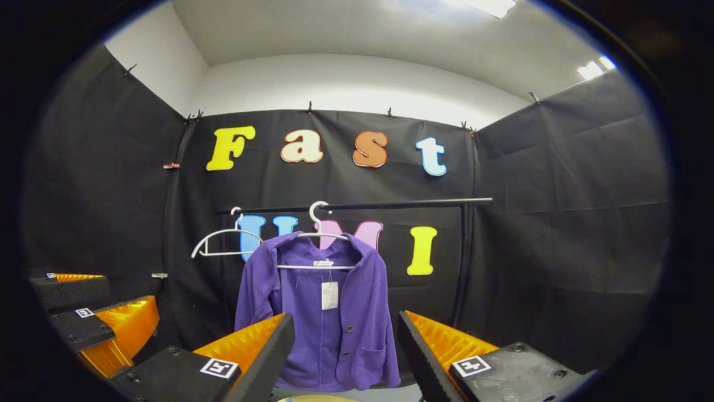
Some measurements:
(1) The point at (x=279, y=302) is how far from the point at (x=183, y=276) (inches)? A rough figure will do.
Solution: My estimate is 35 in.
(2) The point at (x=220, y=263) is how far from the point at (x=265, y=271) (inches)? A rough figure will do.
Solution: My estimate is 30 in.
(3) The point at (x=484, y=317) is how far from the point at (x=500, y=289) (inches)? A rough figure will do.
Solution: My estimate is 8 in.
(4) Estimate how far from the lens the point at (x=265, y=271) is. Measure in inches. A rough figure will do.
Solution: Approximately 18 in.
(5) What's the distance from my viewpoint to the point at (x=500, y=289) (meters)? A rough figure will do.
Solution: Somewhere near 0.91 m.
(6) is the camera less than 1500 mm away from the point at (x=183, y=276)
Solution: Yes
